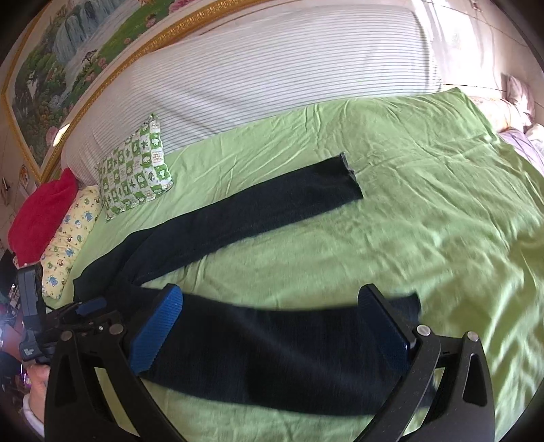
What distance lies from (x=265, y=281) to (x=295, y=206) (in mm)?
110

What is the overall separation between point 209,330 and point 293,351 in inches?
3.29

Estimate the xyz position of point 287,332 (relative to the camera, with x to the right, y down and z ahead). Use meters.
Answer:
(0.014, 0.095, 0.165)

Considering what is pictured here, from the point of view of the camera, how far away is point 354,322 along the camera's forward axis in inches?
5.76

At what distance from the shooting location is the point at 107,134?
481 millimetres

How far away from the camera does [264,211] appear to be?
0.978ft

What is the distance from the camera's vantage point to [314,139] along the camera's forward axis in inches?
15.86

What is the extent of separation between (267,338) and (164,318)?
0.10 meters

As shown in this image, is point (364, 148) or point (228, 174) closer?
point (364, 148)

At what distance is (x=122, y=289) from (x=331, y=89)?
643mm

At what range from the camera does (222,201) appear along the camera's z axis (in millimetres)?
376

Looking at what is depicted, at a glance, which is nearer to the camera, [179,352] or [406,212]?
[179,352]

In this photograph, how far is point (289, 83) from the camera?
43.7 centimetres

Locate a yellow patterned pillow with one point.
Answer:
(71, 234)

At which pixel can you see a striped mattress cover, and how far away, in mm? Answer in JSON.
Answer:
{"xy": [272, 67], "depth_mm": 417}

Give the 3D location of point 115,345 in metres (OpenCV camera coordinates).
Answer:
(-0.056, 0.044, 0.050)

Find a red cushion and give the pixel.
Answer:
[40,217]

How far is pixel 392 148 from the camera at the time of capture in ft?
0.95

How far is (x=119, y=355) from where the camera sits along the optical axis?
4.6 cm
